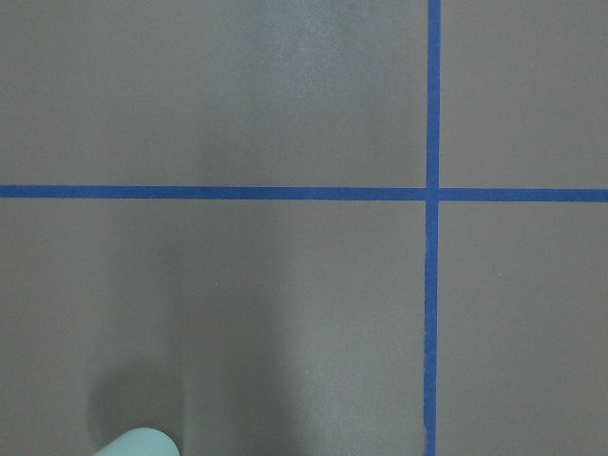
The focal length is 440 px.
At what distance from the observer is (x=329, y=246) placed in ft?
1.138

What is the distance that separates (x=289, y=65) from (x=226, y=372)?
0.249 metres

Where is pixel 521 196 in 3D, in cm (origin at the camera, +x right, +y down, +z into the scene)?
(17.2, -2.4, 34.7)

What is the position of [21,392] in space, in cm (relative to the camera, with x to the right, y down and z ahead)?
(-22.5, 13.2, 34.7)

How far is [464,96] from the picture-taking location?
13.67 inches

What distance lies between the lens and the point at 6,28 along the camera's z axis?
1.147ft

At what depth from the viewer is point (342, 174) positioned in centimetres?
34.7

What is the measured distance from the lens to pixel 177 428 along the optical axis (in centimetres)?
34.6

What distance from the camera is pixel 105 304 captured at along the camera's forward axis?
34.7 cm

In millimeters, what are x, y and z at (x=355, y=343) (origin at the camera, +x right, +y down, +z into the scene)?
(41, 93, 346)

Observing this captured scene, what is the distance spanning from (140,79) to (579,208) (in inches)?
14.30

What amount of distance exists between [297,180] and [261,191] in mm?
30

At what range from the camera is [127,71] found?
34.9 cm

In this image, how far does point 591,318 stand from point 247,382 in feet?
0.908

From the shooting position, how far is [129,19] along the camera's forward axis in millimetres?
349

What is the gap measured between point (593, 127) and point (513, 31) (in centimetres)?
9.9

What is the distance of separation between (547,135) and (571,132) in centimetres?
1.9

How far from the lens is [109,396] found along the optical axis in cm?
34.6
